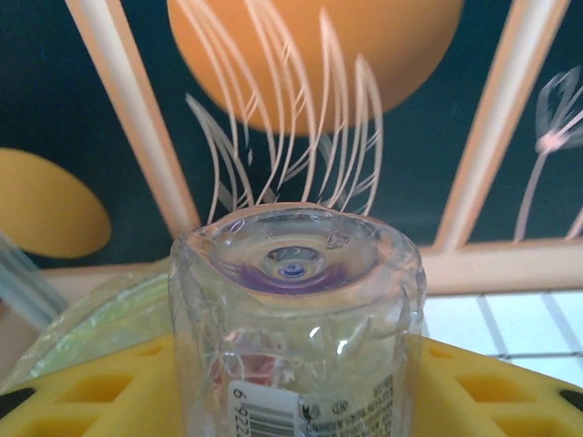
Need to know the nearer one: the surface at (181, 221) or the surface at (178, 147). The surface at (178, 147)
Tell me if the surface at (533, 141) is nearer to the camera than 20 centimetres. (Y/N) N
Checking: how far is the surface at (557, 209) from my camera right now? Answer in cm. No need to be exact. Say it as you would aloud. Forty-five centimetres
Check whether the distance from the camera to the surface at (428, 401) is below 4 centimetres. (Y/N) N
